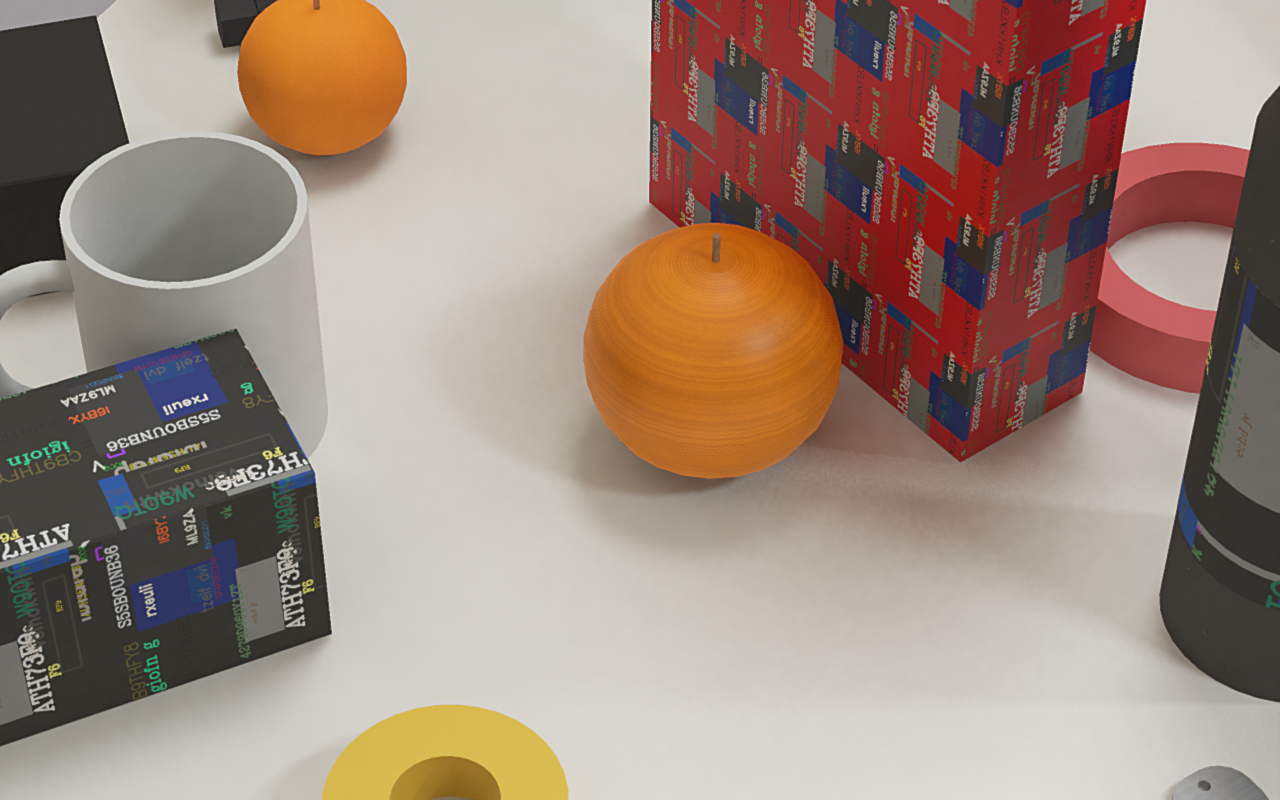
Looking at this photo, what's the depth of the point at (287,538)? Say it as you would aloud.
eight hundred twenty-two millimetres
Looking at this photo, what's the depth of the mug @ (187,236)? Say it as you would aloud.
nine hundred eighteen millimetres
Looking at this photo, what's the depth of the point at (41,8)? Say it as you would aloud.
one thousand five hundred sixty-two millimetres
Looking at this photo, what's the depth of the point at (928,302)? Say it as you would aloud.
eight hundred ninety millimetres
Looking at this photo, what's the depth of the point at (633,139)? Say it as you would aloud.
one thousand thirty-nine millimetres
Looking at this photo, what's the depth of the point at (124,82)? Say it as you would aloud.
one thousand sixty-three millimetres
